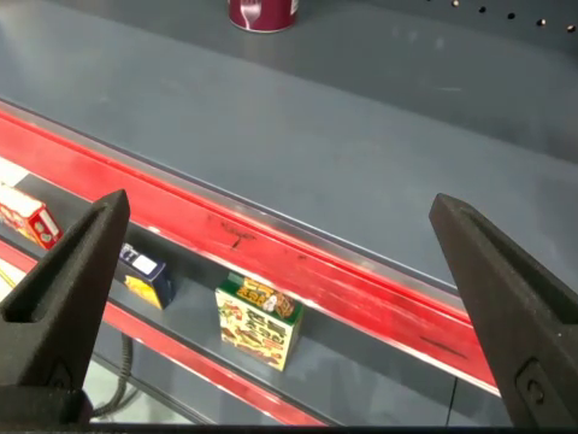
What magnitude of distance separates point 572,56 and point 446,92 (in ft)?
0.446

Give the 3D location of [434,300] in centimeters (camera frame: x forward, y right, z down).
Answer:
(22.3, 7.9, 4.6)

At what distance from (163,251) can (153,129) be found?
1.430 ft

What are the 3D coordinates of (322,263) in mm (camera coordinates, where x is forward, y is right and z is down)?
(237, 20, 27)

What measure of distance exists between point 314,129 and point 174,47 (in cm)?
15.7

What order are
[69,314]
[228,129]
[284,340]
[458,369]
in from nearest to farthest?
[69,314] → [458,369] → [228,129] → [284,340]

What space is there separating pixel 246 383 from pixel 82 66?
1.504 feet

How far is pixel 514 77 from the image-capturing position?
0.348m

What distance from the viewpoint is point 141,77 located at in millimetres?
316

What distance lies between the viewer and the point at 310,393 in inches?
22.18

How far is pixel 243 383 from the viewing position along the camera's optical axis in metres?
0.571

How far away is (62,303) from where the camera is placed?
76 millimetres

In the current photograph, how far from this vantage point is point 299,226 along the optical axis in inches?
9.53

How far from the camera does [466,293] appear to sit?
0.109 meters

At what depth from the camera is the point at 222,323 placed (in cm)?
55.7

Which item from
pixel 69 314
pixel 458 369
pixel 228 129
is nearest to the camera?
pixel 69 314

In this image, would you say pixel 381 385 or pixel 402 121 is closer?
pixel 402 121

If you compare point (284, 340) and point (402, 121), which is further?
point (284, 340)

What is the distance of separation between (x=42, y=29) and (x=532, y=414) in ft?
1.459

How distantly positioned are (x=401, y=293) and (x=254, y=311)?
11.31 inches

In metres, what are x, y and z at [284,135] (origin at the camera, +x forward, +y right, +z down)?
(0.287, -0.003, -0.059)

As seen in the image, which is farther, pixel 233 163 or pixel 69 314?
pixel 233 163

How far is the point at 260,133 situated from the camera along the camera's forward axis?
11.28 inches
